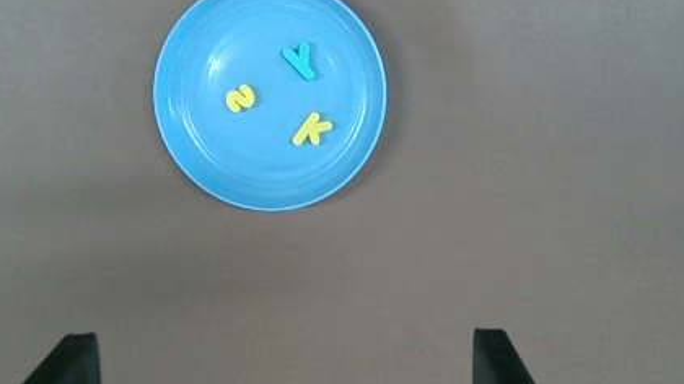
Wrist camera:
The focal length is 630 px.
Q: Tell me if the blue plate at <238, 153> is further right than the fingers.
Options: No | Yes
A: No
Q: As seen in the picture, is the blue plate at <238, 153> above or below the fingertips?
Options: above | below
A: above
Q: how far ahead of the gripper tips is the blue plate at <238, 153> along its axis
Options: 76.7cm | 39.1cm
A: 39.1cm
